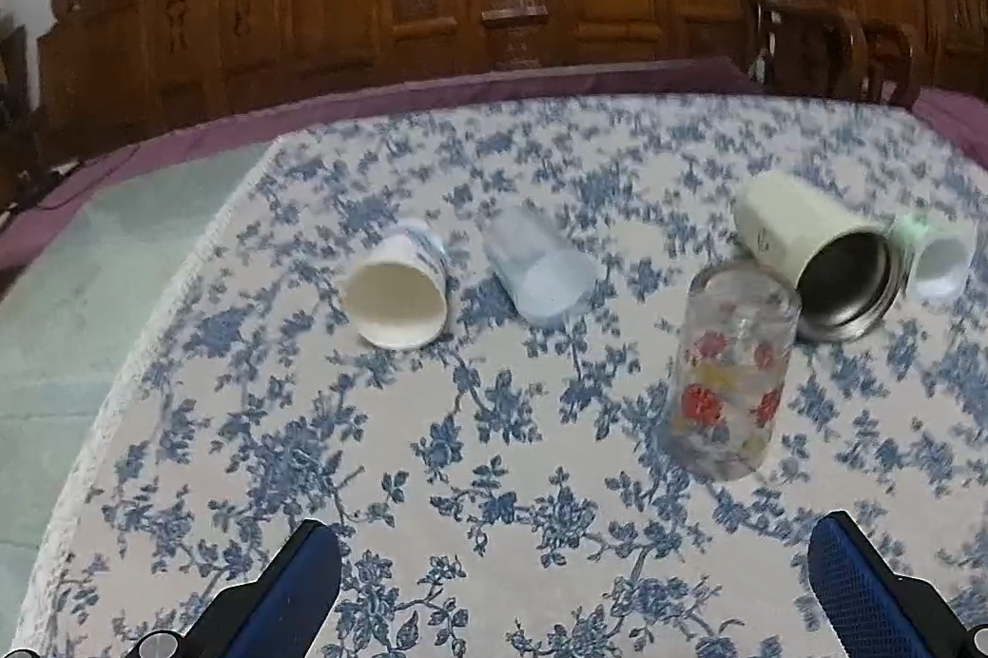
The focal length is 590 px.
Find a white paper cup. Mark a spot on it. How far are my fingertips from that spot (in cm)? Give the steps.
Where the fingertips would meet: at (575, 509), depth ≈ 13.1 cm
White paper cup: at (395, 305), depth ≈ 37.9 cm
Forward = object depth - fingertip depth = 37.9 - 13.1 = 24.8 cm
Right of the fingertips ≈ -12.2 cm
Down from the fingertips ≈ -6.9 cm
Distance = sqrt(forward^2 + right^2 + down^2) = sqrt(24.8^2 + (-12.2)^2 + (-6.9)^2) = 28.5 cm
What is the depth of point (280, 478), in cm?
31.4
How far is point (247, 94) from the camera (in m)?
1.258
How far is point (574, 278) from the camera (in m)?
0.412
